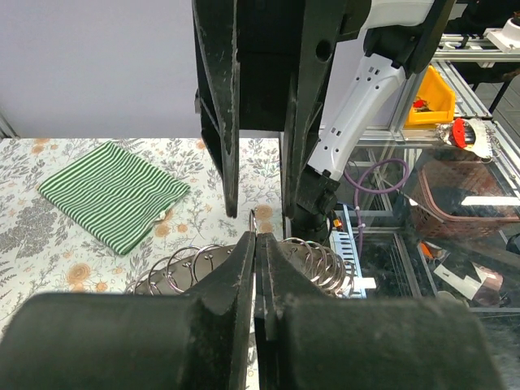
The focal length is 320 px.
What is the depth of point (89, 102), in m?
0.782
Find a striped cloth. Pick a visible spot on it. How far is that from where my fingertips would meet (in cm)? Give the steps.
Where the fingertips would meet: at (253, 238), depth ≈ 14.9 cm
Striped cloth: at (110, 191), depth ≈ 66.9 cm
Forward = object depth - fingertip depth = 66.9 - 14.9 = 52.0 cm
Right of the fingertips ≈ -31.8 cm
Down from the fingertips ≈ -3.5 cm
Total distance = √(forward² + right² + down²) = √(52.0² + (-31.8)² + (-3.5)²) = 61.1 cm
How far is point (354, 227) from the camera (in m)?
0.626
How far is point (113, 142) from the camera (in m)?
0.757
